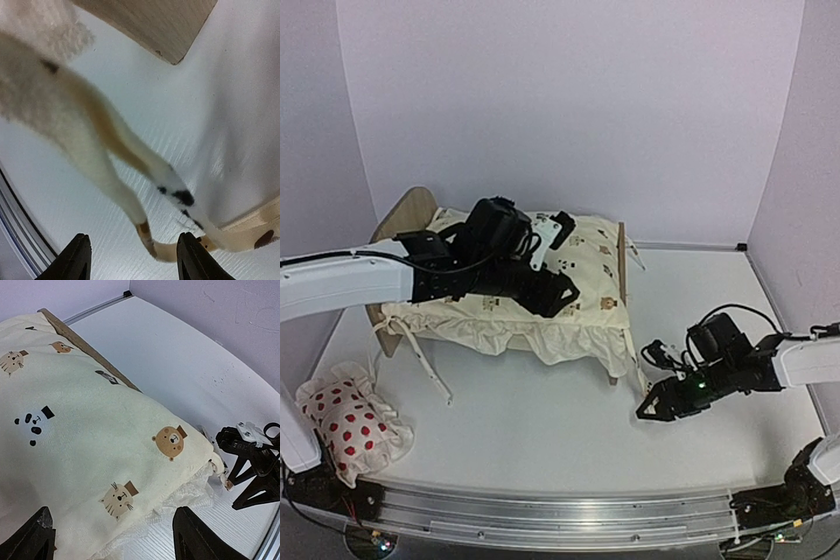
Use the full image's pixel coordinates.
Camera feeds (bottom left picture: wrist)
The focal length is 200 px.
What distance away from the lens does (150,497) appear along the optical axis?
0.516 feet

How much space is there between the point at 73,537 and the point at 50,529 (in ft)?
0.19

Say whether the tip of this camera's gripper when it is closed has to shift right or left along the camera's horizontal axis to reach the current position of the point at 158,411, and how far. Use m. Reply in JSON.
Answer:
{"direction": "right", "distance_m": 0.028}

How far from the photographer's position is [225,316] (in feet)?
1.68

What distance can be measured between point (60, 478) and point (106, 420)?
2.34 inches

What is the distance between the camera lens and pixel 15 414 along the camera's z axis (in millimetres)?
143

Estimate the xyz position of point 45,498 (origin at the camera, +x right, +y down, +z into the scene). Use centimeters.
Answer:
(-6.8, 5.8, 12.5)

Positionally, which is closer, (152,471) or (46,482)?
(46,482)

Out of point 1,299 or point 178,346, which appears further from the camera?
point 178,346

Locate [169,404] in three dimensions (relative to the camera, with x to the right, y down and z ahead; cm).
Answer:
(6.2, -3.2, 41.7)

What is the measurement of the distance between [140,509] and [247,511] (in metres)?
0.30

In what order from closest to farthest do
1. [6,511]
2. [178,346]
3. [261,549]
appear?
[6,511] < [261,549] < [178,346]

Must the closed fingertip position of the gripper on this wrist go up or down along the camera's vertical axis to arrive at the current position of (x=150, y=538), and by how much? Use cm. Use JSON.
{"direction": "down", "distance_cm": 14.1}

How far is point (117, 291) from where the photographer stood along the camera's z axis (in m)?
0.62

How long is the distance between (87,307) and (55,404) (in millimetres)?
562

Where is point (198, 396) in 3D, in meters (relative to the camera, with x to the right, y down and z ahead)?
(0.133, -0.053, 0.440)

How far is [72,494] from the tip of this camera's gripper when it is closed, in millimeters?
55

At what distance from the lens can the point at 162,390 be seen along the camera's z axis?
1.417ft

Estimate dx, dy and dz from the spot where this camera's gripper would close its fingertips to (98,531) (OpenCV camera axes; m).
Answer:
(-0.019, 0.035, 0.041)

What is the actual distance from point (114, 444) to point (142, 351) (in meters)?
0.38

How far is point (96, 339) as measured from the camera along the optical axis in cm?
48.6

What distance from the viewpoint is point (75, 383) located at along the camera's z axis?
0.17 metres

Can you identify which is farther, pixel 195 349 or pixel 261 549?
pixel 195 349

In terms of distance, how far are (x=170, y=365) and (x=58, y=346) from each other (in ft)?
1.05

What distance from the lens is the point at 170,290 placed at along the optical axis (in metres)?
0.56

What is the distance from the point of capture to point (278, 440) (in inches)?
9.42

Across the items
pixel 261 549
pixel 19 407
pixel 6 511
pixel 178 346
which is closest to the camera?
pixel 6 511
